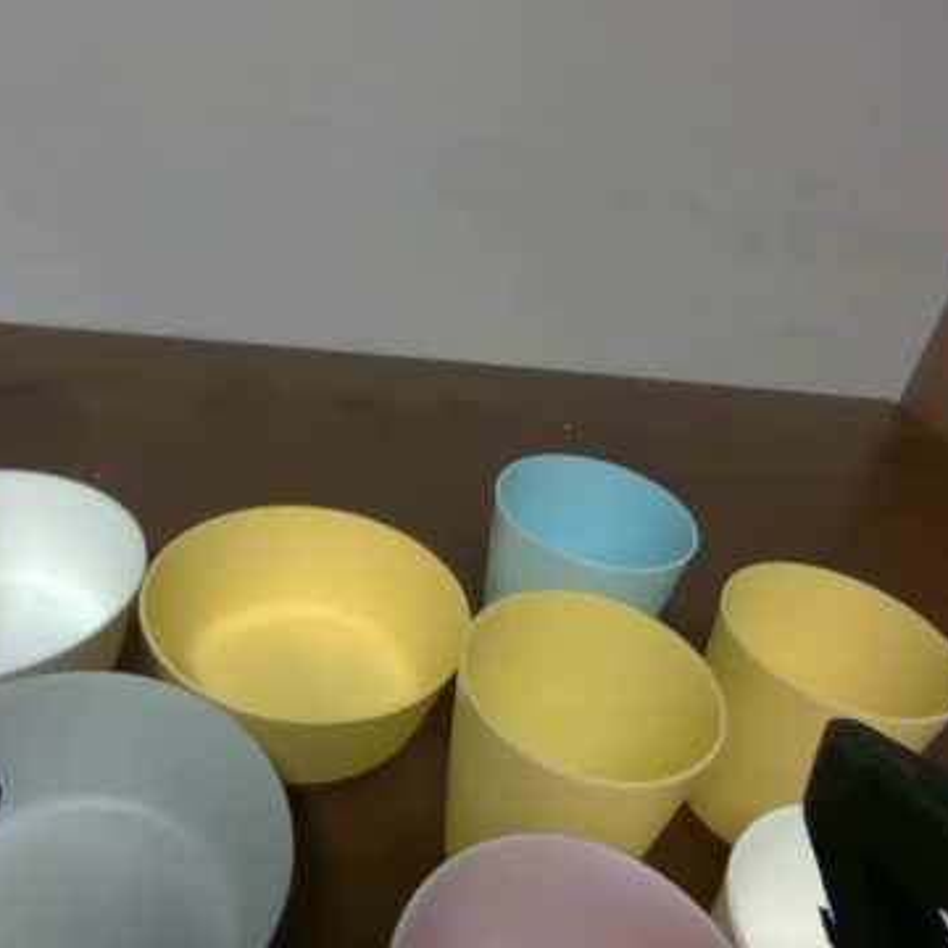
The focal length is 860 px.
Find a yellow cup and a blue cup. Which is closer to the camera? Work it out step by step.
Yellow cup: pixel (591, 714), depth ~ 28.3 cm
Blue cup: pixel (596, 530), depth ~ 35.3 cm
Compare the depths: 28.3 < 35.3
Closer: yellow cup
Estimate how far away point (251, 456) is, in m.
0.477
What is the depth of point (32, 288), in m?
0.570
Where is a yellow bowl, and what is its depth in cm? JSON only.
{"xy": [304, 609], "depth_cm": 36.7}
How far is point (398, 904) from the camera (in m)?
0.261
